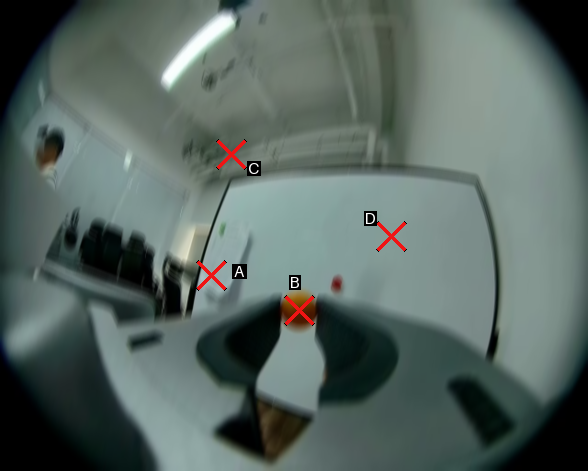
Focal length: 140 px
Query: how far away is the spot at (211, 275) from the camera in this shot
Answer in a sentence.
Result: From where the picture was taken, the spot at (211, 275) is about 524 millimetres away.
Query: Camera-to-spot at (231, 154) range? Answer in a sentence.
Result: From where the picture was taken, the spot at (231, 154) is about 2116 millimetres away.
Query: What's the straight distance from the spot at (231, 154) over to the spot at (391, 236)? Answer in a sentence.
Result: The straight-line distance between the spot at (231, 154) and the spot at (391, 236) is 2652 millimetres.
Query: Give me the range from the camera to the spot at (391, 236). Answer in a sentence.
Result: From the lens, the spot at (391, 236) is about 370 millimetres away.
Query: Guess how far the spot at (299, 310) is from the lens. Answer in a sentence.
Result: The camera sees the spot at (299, 310) at a depth of 92 millimetres.
